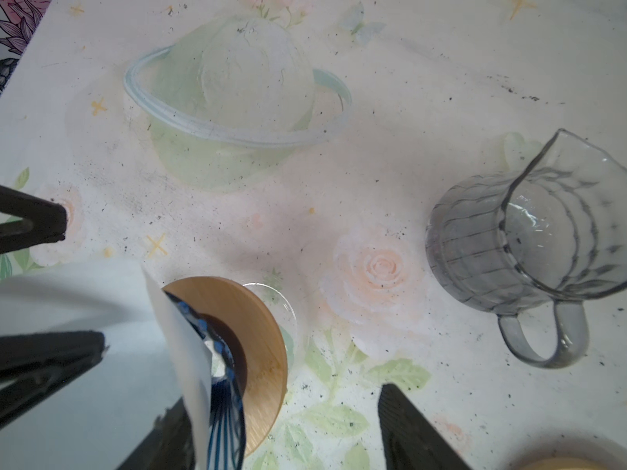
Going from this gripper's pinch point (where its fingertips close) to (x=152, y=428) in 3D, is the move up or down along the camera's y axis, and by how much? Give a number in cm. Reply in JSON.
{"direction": "down", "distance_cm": 2.6}

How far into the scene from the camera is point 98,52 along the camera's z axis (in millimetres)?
323

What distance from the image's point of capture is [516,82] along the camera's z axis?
0.269m

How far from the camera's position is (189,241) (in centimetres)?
28.0

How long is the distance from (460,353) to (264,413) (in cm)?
19.0

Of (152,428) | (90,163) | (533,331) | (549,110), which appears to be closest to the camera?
(152,428)

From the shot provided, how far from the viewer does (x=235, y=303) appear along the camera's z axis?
0.471ft

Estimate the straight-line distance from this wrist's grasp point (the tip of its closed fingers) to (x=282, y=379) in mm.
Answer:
50

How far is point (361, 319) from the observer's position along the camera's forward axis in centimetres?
25.4

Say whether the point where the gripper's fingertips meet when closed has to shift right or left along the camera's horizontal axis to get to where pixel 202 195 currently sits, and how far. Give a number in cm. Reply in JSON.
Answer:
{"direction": "left", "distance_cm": 11.6}

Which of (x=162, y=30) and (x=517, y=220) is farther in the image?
(x=162, y=30)

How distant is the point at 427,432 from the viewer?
0.069m

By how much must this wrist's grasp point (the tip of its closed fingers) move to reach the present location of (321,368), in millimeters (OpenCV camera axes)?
(16, 67, 160)

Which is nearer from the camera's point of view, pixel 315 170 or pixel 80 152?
pixel 315 170

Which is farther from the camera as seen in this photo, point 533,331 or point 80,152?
point 80,152

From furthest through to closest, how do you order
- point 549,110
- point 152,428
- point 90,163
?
point 90,163, point 549,110, point 152,428

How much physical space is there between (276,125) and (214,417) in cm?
25.7

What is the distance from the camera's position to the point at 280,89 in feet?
0.958

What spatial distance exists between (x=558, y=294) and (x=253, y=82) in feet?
1.023

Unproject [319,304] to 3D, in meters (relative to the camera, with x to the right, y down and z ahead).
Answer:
(0.005, 0.065, 0.259)

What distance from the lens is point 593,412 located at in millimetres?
229

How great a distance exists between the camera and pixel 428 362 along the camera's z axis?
0.800 ft

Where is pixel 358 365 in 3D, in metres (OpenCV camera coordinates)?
(0.042, 0.116, 0.249)

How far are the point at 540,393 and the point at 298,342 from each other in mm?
211

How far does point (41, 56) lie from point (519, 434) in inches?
26.17

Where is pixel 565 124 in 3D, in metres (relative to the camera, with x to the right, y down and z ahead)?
(0.223, -0.091, 0.261)

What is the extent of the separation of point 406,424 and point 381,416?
0.020 meters
